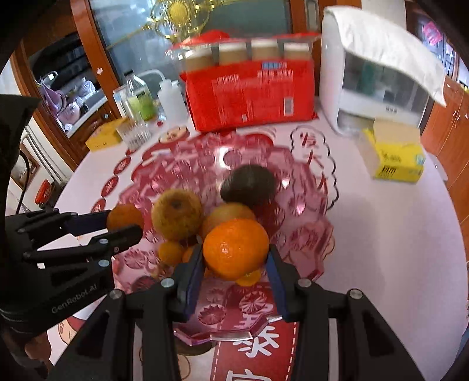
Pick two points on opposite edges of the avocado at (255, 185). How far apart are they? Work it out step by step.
Physical size ≈ 6.5 cm
Edges: (225, 179), (275, 190)
Size in the image = √((275 - 225)² + (190 - 179)²) = 51 px
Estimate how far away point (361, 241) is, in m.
0.205
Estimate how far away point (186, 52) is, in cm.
25.0
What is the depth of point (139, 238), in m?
0.141
